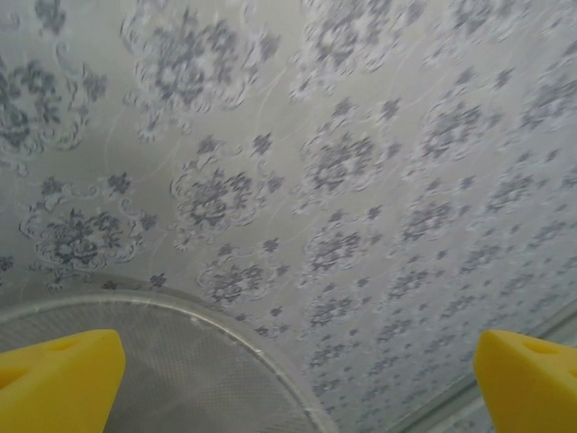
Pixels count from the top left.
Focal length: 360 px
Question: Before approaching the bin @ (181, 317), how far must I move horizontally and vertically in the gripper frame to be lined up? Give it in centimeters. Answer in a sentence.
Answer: The sideways and vertical offset from the gripper's axis to the bin @ (181, 317) is 8.1 centimeters left and 10.0 centimeters down.

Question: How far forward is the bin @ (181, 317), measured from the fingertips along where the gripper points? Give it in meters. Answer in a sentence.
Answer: Moving straight along its axis, the tool tip reaches the level of the bin @ (181, 317) after 0.125 meters.

